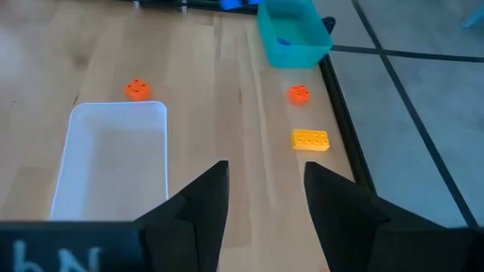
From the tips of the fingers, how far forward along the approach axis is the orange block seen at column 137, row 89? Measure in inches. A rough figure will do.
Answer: Along the tool axis, the orange block seen at column 137, row 89 sits beyond the tool tip by 13 inches.
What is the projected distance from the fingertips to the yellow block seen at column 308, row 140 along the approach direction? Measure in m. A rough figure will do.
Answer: The yellow block seen at column 308, row 140 lies ahead of the gripper tips, along the gripper axis, by 0.31 meters.
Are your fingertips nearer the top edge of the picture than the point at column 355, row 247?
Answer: Yes.
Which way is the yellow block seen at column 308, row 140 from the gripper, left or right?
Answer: In the photo, the yellow block seen at column 308, row 140 is found to the right of the gripper.
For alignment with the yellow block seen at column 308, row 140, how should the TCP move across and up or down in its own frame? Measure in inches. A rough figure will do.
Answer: The alignment correction needed for the yellow block seen at column 308, row 140 in the end effector's frame is 4 inches to the right and 4 inches down.
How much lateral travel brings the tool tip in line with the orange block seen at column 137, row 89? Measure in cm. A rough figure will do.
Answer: The off-center distance of the orange block seen at column 137, row 89 from the gripper centerline is 19 centimeters to the left.
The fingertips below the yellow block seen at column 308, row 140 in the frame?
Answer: Yes.
